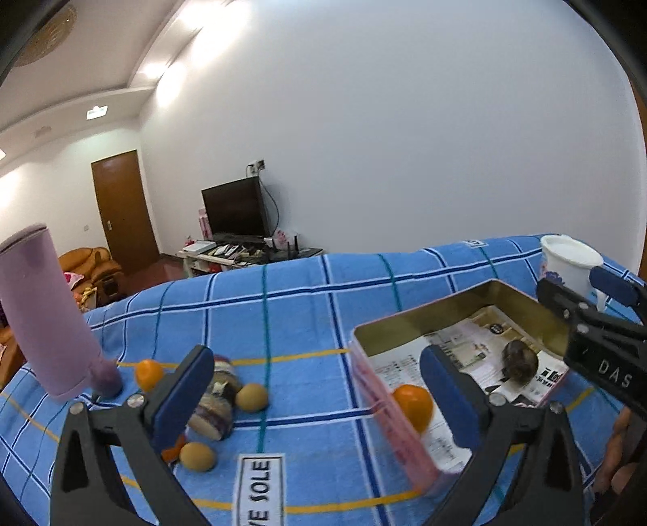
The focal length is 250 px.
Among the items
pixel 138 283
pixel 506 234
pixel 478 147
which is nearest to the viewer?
pixel 478 147

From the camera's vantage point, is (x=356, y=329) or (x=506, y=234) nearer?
(x=356, y=329)

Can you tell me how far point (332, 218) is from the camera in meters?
1.491

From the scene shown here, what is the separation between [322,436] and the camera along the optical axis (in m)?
0.163

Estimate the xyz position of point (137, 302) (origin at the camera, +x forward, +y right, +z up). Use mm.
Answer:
(309, -277, -39)

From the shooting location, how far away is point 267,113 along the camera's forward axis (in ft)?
4.698

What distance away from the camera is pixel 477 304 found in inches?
9.97

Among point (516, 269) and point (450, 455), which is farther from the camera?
point (516, 269)

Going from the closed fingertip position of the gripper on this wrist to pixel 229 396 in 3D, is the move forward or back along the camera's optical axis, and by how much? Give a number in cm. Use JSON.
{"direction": "forward", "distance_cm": 5.3}

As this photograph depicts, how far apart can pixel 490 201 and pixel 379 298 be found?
102.9 centimetres

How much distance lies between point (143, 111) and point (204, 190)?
2.794 metres

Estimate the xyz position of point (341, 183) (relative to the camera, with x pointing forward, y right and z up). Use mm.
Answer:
(1351, 145, 541)

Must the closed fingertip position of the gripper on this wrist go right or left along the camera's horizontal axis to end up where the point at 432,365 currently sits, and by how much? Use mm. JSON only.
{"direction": "right", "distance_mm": 51}

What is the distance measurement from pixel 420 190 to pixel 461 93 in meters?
0.562

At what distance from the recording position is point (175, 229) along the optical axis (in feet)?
10.012

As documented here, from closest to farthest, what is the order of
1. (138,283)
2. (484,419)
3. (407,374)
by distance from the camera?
(484,419)
(407,374)
(138,283)

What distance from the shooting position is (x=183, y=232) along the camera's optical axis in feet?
9.558

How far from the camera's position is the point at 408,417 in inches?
5.63

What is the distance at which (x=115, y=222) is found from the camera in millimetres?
3042

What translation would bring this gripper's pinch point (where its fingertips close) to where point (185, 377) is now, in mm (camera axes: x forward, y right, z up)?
(-51, -50, -4)

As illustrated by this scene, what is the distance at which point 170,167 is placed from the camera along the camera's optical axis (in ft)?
8.414

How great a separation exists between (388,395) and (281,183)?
65.72 inches

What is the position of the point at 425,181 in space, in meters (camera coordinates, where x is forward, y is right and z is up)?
(1.069, 0.534, 0.471)

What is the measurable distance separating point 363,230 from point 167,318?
1246 mm

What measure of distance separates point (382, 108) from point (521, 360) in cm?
128.6

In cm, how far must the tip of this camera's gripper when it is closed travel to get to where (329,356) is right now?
12.7

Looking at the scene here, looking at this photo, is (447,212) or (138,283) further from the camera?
(138,283)
